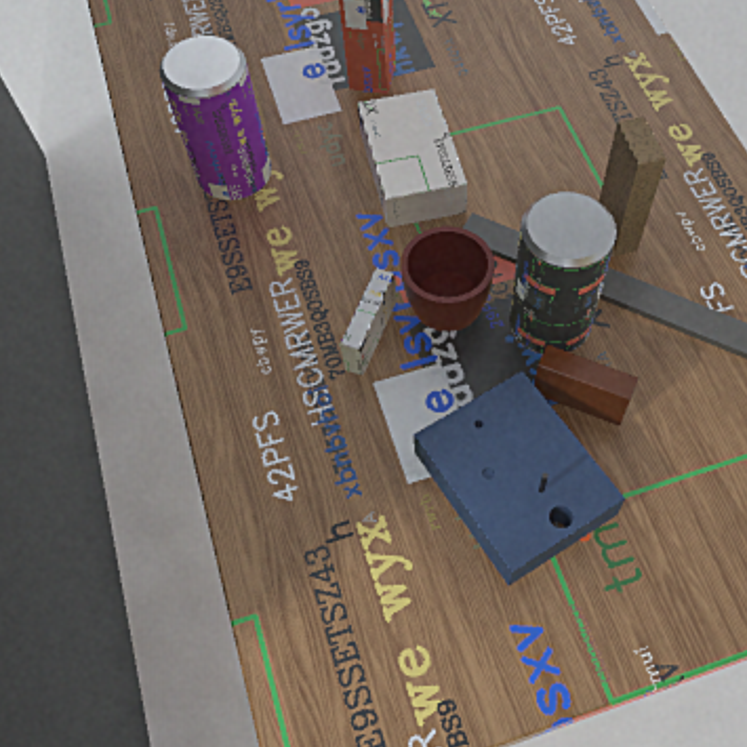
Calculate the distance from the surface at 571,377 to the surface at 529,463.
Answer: Roughly 7.3 cm
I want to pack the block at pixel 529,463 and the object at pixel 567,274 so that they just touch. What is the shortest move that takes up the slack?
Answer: Roughly 3.6 cm
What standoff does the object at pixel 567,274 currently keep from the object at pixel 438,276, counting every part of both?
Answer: Roughly 1.6 cm
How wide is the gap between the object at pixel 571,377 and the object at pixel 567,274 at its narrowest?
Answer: Roughly 1.5 cm
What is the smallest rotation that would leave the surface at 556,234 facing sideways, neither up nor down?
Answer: Roughly 90°
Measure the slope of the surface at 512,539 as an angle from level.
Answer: Roughly 0°
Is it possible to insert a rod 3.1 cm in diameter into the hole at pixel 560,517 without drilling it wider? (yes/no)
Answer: No
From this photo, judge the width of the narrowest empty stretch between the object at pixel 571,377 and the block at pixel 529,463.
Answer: Roughly 0.7 cm
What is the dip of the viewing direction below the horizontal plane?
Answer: Roughly 60°
